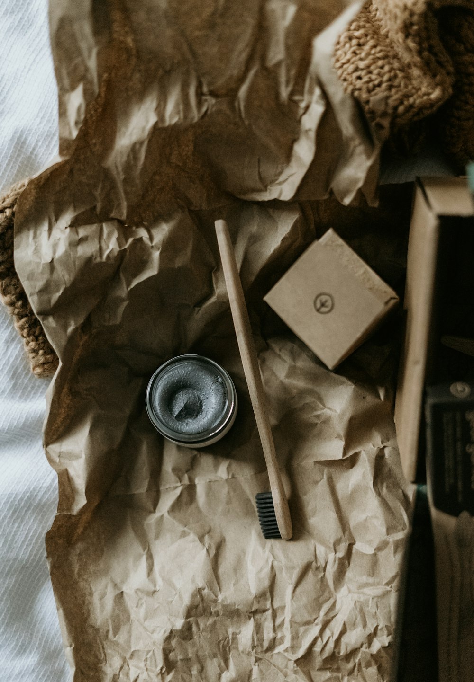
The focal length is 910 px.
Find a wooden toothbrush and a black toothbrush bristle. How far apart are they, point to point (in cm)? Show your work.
Wooden toothbrush: pixel (248, 354), depth ≈ 51.9 cm
Black toothbrush bristle: pixel (267, 515), depth ≈ 52.6 cm
Offset in the image plane ≈ 9.4 cm
Depth offset = 52.6 - 51.9 = 0.7 cm
Distance = √(offset in the image plane² + depth offset²) = √(9.4² + 0.7²) = 9.4 cm
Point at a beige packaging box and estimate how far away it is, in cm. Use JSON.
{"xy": [331, 298], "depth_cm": 50.7}
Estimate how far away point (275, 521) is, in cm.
52.7
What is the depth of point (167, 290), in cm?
54.0
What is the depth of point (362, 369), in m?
0.54
